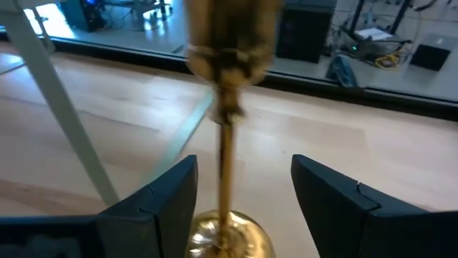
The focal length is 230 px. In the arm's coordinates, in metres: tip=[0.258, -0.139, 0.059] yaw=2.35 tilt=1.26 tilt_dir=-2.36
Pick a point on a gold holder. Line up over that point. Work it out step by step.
Gold holder: at (231, 24)
Where the gripper would land: (246, 229)
Offset right in the image ≈ -0.008 m
Offset up in the image ≈ -0.006 m (as if seen from straight overhead; perspective puts the point's pixel above the landing spot)
Image right, in the arm's axes = (cos(yaw), sin(yaw)) = (cos(2.35), sin(2.35)) = (-0.703, 0.711)
Image up, in the arm's axes = (-sin(yaw), cos(yaw)) = (-0.711, -0.703)
Move = offset right × image right + offset up × image up = -0.008 × (-0.703, 0.711) + (-0.006) × (-0.711, -0.703) = (0.010, -0.001) m
New position = tip + move = (0.258, -0.139) + (0.010, -0.001) = (0.268, -0.140) m
Distance to move = √(0.010² + (-0.001)²) = 0.010 m
Lined up already (within 0.02 m)? 0.010 < 0.02, so yes
